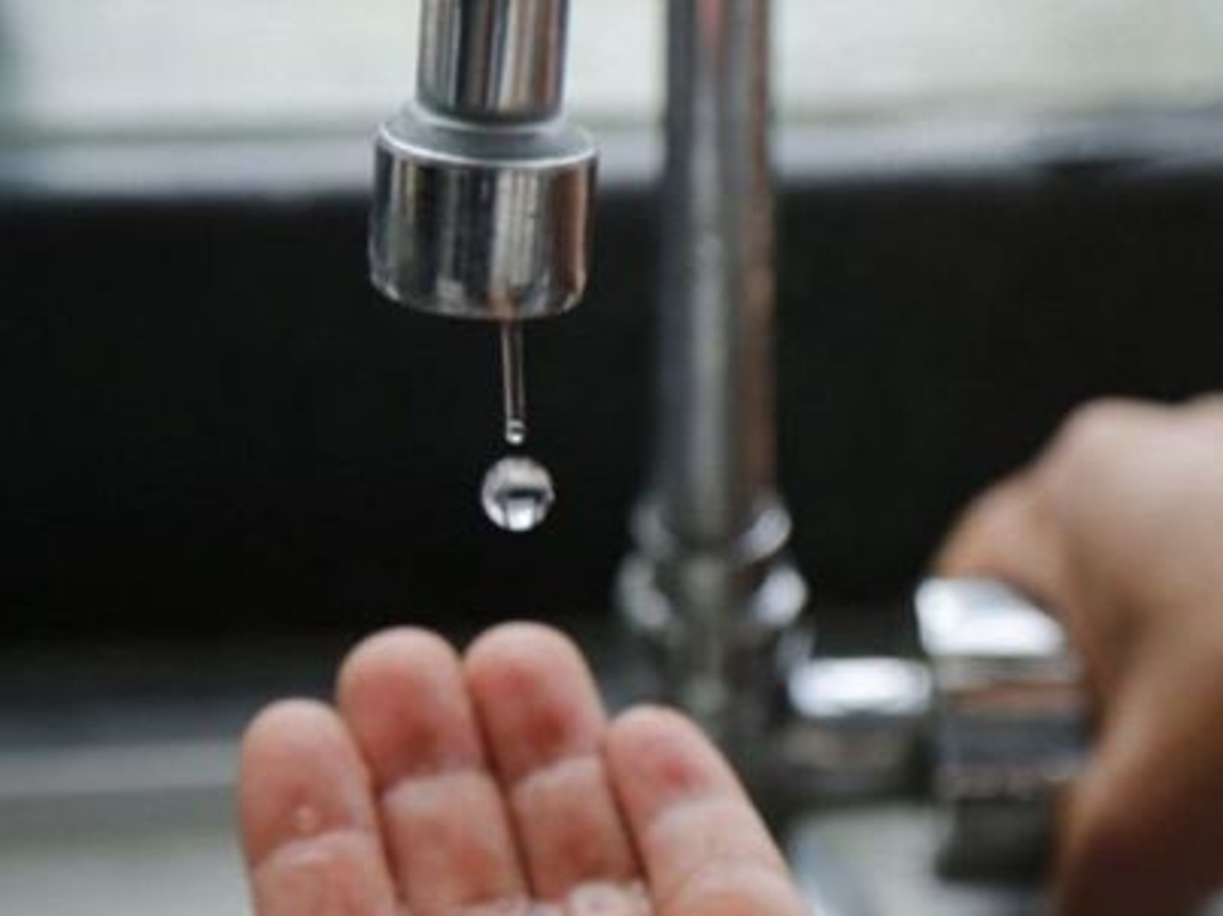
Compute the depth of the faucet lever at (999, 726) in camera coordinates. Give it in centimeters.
72.4 cm
